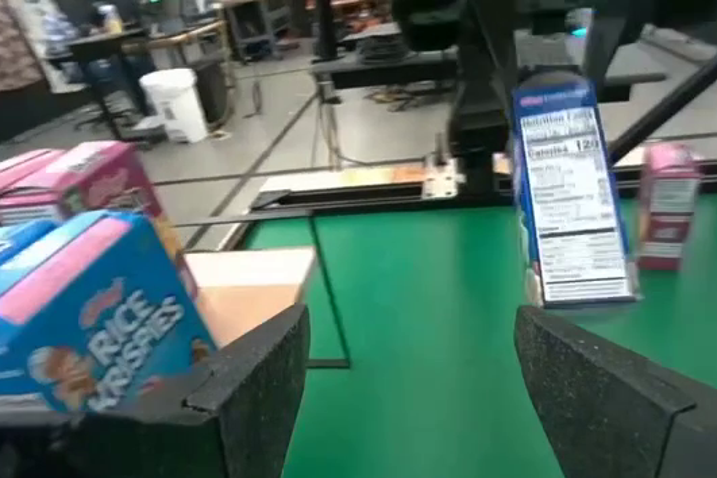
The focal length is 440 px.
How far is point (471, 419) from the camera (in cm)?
37.5
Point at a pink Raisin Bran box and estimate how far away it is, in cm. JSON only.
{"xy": [671, 177], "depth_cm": 43.3}
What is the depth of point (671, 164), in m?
0.440
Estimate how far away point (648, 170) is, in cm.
46.7
